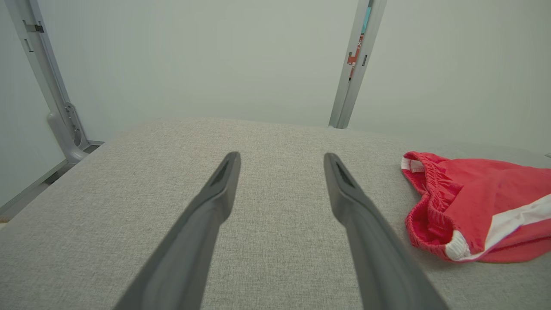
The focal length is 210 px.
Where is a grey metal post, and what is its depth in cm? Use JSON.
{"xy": [349, 95], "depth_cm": 74.1}
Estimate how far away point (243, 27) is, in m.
0.64
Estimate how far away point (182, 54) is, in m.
0.68
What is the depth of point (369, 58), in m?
0.68
